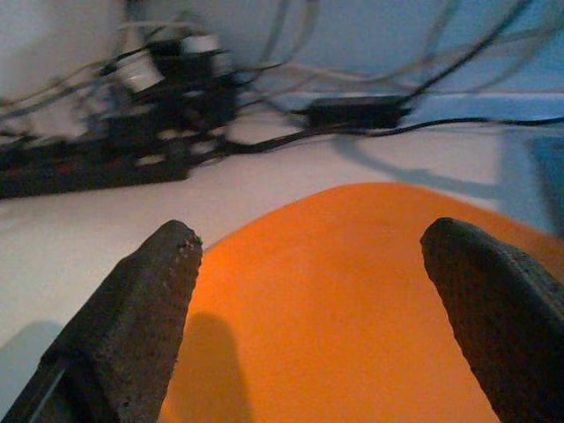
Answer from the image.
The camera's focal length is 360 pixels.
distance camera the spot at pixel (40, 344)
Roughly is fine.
Approximately 0.20 meters.

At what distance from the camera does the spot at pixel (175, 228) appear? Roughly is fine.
Approximately 0.09 meters.

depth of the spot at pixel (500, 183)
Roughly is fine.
Approximately 0.33 meters.

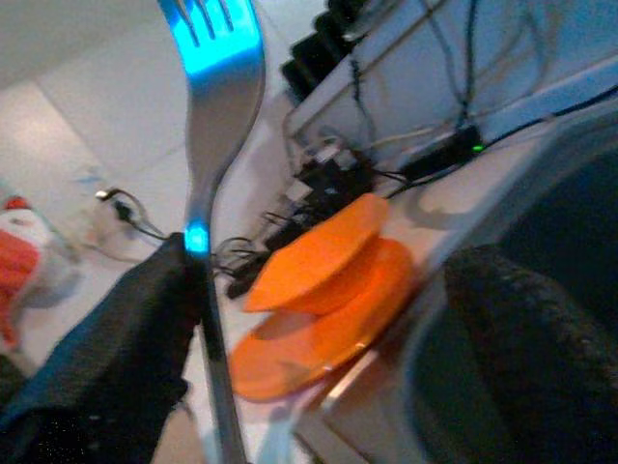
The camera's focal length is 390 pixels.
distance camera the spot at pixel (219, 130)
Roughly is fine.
Approximately 0.10 meters.

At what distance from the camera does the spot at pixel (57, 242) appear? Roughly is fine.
Approximately 0.77 meters.

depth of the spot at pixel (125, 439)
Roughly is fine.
Approximately 0.06 meters.

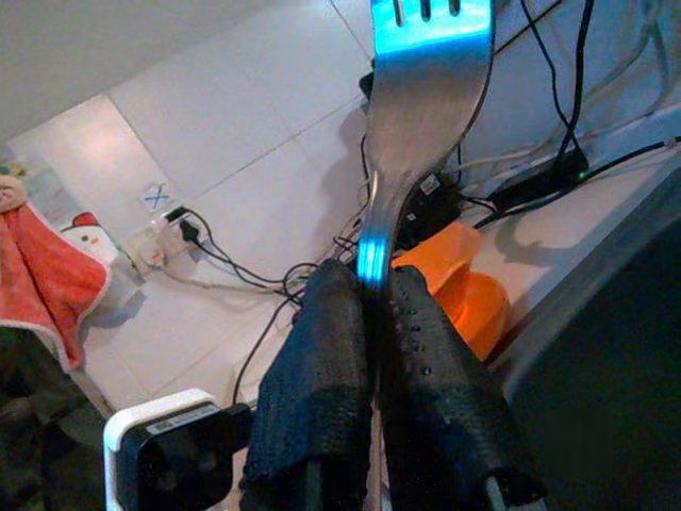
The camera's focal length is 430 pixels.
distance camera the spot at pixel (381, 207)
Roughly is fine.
Approximately 0.10 meters.

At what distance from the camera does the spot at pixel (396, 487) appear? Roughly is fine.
Approximately 0.07 meters.

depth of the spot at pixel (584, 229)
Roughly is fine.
Approximately 0.43 meters.

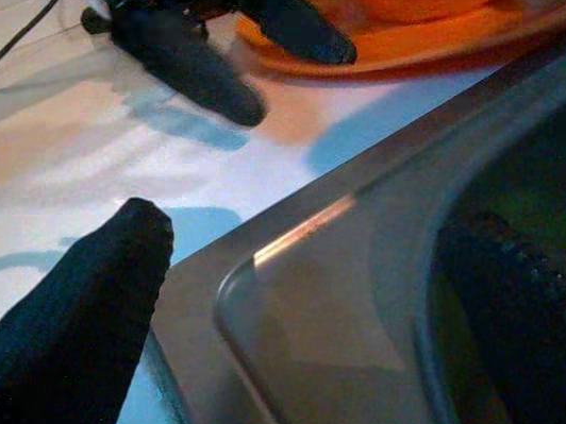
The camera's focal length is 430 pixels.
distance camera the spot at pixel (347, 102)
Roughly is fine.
Approximately 0.21 meters.

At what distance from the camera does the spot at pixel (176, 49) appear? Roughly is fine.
Approximately 0.17 meters.

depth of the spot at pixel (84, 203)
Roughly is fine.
Approximately 0.22 meters.

